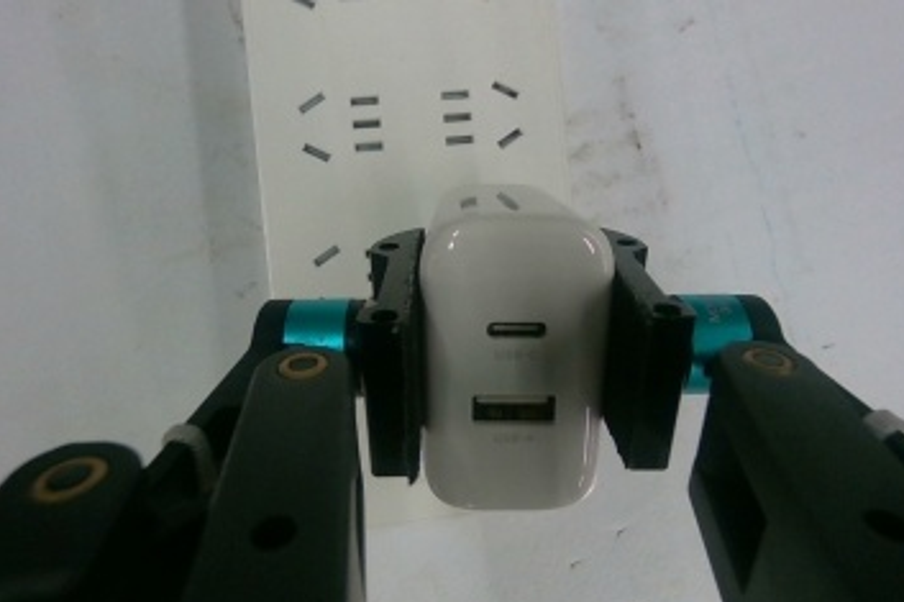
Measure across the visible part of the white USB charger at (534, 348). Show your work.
Real size ≈ 3.1 cm
Opposite edges: (428, 348), (603, 348)
Apparent size = 603 − 428 = 175 px
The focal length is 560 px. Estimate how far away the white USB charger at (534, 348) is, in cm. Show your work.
Depth = focal length × real size ÷ apparent size = 560 × 3.1 ÷ 175 = 9.9 cm
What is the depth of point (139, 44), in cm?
17.6
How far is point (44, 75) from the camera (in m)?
0.174
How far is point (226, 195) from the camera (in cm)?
17.9
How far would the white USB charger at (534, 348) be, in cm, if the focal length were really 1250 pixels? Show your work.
Depth = focal length × real size ÷ apparent size = 1250 × 3.1 ÷ 175 = 22.1 cm
